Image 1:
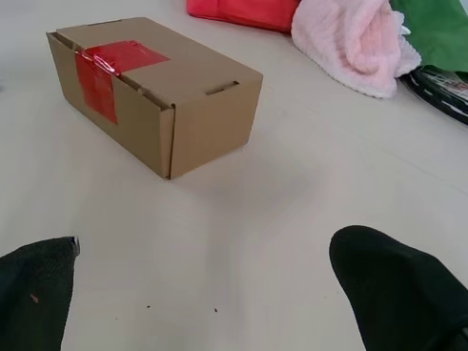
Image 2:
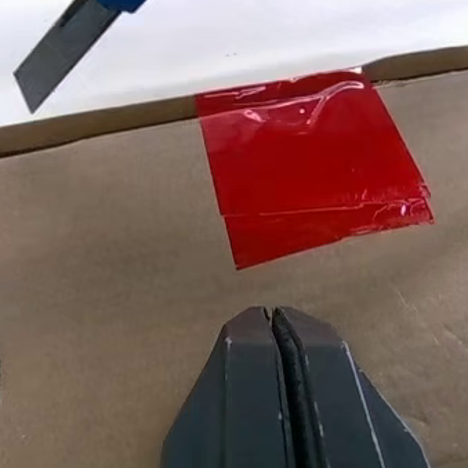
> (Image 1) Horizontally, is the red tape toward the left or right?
left
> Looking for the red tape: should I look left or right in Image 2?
right
